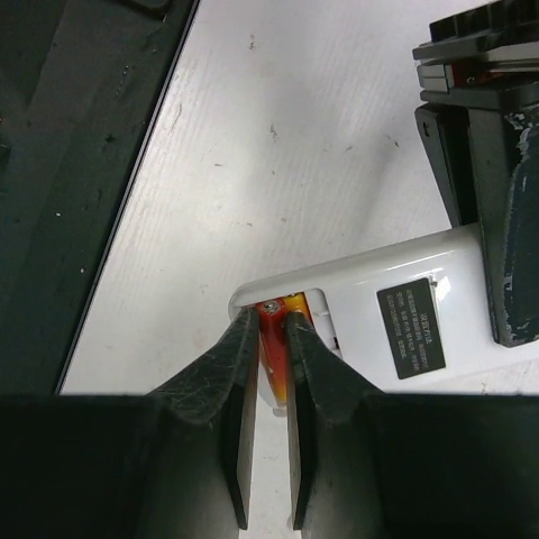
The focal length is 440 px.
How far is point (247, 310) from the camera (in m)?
0.15
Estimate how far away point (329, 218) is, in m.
0.28
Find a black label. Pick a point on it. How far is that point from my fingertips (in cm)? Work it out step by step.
Where the fingertips would meet: at (270, 323), depth ≈ 14.9 cm
Black label: at (414, 330), depth ≈ 14.8 cm
Ahead = object depth - fingertip depth = 14.8 - 14.9 = -0.1 cm
Right of the fingertips ≈ 4.8 cm
Down from the fingertips ≈ 0.2 cm
Total distance = √(ahead² + right² + down²) = √((-0.1)² + 4.8² + 0.2²) = 4.8 cm
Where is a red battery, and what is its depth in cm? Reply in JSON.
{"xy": [273, 357], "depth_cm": 14.8}
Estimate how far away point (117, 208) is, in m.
0.26
